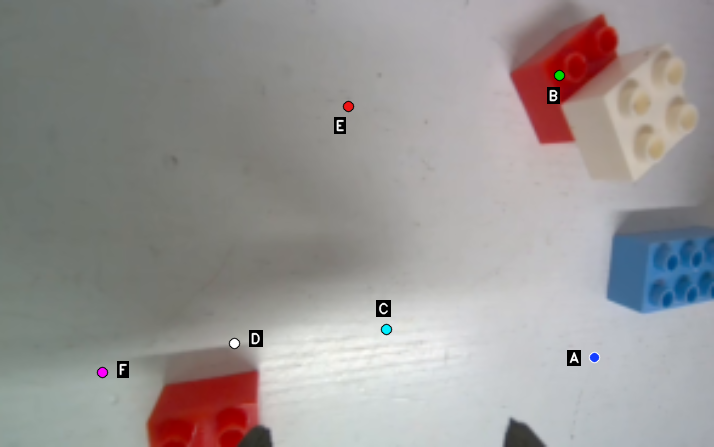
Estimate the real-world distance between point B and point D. About 147 millimetres
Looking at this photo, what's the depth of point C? About 145 millimetres
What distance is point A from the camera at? About 172 millimetres
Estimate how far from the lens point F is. About 125 millimetres
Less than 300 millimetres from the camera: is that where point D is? Yes
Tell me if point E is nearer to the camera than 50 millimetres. No
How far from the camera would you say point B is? About 123 millimetres
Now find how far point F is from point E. About 117 millimetres
